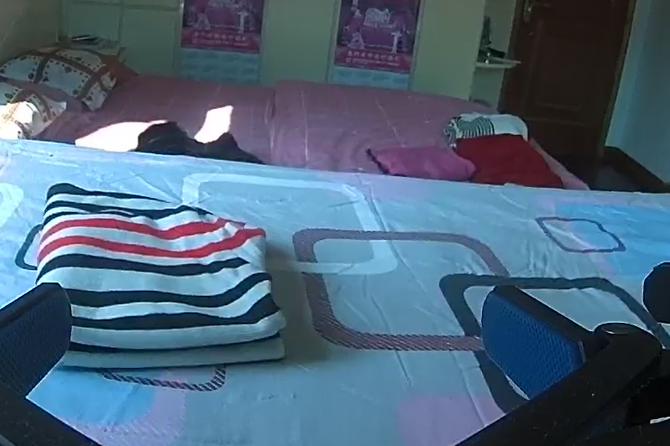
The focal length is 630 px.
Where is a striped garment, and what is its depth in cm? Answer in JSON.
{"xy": [158, 272], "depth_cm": 58.7}
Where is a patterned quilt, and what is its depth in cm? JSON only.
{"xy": [615, 230], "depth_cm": 89.0}
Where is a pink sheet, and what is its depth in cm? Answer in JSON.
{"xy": [338, 121], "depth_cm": 212.8}
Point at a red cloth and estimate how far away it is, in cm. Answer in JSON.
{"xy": [506, 159], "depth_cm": 183.4}
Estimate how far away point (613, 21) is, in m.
3.627
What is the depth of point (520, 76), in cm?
372.5
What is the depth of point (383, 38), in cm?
316.6
